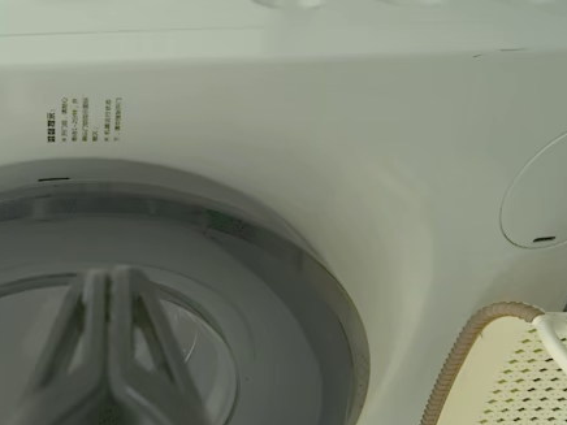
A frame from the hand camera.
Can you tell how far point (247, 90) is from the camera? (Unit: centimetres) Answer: Approximately 38.7 centimetres.
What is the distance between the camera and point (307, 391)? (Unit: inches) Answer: Approximately 21.2 inches.
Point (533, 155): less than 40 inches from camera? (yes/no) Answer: Yes.
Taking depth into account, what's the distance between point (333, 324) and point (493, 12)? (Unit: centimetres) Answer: Approximately 24.1 centimetres.
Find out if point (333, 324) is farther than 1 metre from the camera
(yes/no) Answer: No.
